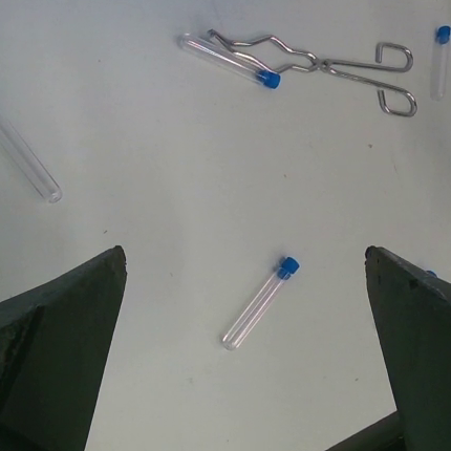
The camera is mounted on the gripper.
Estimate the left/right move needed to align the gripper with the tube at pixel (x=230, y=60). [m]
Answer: Estimate: 0.013 m left.
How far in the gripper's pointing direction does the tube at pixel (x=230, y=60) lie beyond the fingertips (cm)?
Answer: 23.0 cm forward.
